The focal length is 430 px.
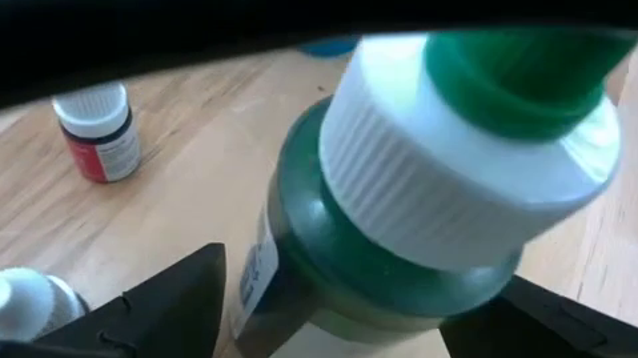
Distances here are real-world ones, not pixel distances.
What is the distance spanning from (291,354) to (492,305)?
0.132 feet

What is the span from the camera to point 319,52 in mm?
173

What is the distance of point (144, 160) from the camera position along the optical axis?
13.4 cm

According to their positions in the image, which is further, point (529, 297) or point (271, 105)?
point (271, 105)

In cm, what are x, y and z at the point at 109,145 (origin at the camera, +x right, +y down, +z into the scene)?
(-5.8, -0.9, 11.6)

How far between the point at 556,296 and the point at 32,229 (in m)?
0.13

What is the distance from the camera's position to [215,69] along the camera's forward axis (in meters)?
0.16

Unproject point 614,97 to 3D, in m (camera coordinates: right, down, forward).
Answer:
(0.137, -0.038, 0.208)

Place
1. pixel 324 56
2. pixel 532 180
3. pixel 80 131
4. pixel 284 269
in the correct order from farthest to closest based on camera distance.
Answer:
pixel 324 56 → pixel 80 131 → pixel 284 269 → pixel 532 180

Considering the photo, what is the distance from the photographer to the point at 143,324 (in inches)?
2.49

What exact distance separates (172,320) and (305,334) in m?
0.02

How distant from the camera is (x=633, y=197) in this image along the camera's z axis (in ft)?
0.59

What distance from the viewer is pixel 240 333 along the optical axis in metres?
0.10

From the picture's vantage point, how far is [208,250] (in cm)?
9.9

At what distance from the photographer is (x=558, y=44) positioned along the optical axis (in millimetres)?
37

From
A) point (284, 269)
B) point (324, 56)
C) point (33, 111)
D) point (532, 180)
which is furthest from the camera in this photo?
point (324, 56)

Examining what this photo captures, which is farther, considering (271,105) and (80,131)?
(271,105)

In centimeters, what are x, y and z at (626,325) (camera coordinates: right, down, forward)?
(4.6, 2.2, 6.7)

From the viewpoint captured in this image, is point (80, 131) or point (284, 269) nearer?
point (284, 269)

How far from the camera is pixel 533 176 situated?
4.3 centimetres

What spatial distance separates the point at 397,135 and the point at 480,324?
0.06 meters

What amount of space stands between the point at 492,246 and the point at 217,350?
0.09m

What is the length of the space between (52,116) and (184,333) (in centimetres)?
9.8
